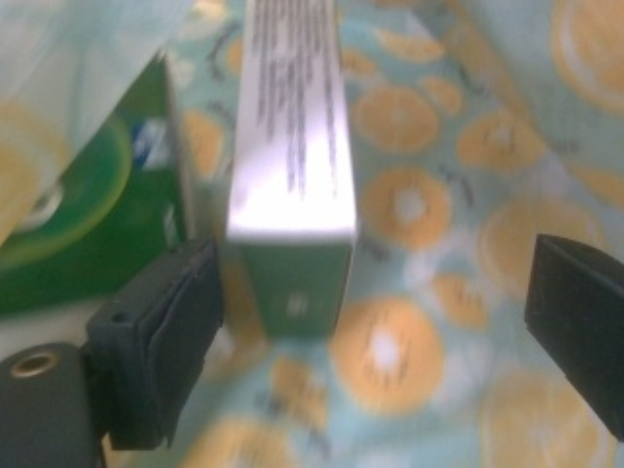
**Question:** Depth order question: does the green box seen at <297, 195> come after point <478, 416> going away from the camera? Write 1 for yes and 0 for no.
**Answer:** 0

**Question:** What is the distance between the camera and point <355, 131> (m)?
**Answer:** 0.219 m

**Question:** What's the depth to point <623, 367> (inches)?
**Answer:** 2.7 in

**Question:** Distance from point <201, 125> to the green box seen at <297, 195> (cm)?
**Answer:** 14.4 cm

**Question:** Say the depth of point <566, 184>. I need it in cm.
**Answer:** 20.9 cm

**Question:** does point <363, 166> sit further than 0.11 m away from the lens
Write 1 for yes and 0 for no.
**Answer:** 1

